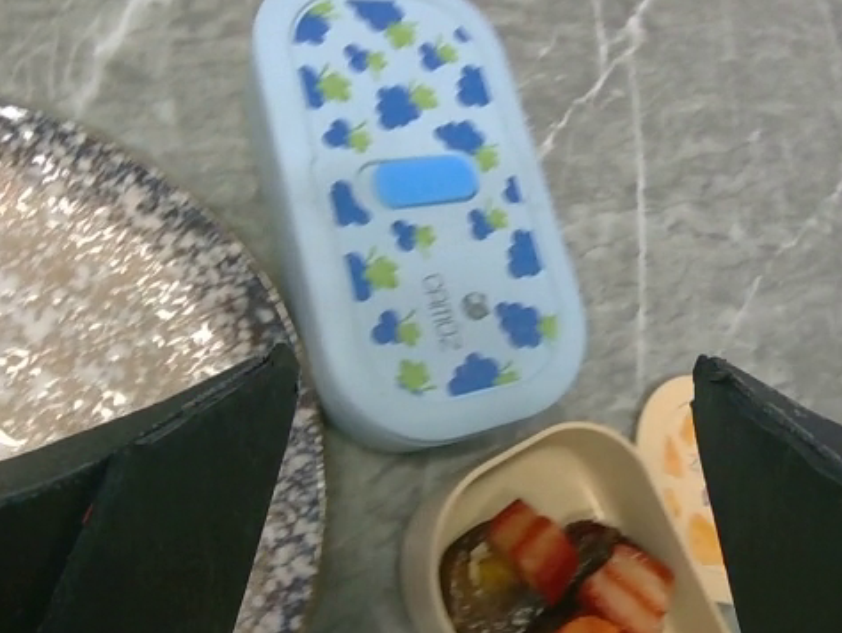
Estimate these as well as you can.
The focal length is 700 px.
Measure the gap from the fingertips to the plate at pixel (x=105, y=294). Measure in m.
Roughly 0.164 m
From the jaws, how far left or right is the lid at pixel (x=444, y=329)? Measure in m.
0.021 m left
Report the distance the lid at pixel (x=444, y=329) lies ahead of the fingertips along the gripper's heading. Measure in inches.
Roughly 2.5 in
